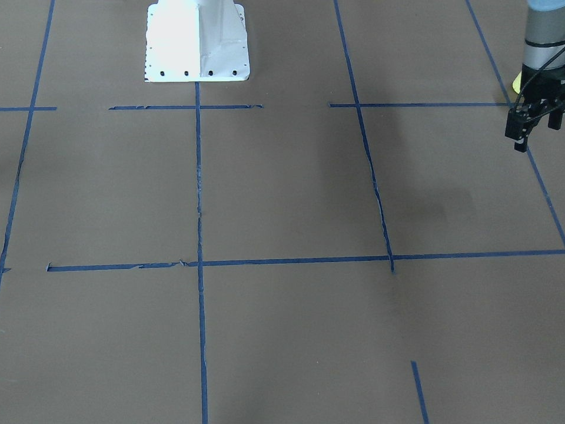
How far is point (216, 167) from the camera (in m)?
0.929
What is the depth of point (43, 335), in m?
0.765
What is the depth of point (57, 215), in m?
0.863
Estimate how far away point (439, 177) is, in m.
0.948
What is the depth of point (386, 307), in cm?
81.5
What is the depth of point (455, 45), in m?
1.126
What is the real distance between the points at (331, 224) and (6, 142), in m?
0.758
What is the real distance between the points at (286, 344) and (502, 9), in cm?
117.7
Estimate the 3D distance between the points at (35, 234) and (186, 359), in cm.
40.4
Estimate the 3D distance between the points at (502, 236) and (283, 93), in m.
0.597
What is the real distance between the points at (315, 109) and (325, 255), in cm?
38.2
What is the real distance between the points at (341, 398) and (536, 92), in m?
0.657
